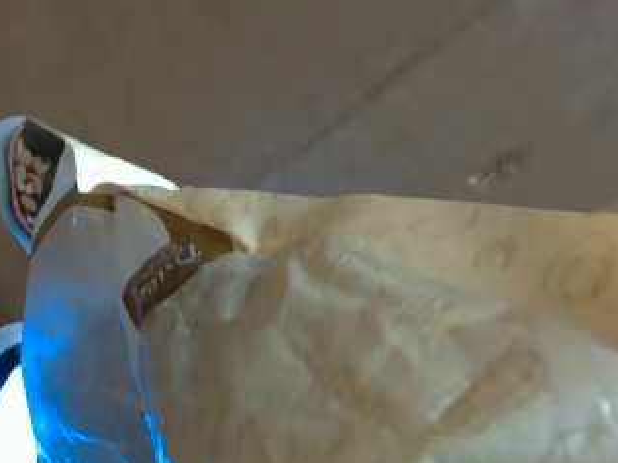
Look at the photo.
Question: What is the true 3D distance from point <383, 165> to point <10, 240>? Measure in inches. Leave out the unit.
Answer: 7.3

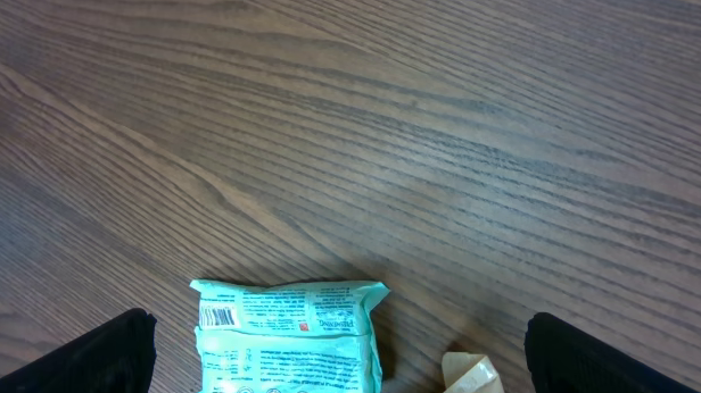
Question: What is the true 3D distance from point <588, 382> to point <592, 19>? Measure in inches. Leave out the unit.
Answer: 8.9

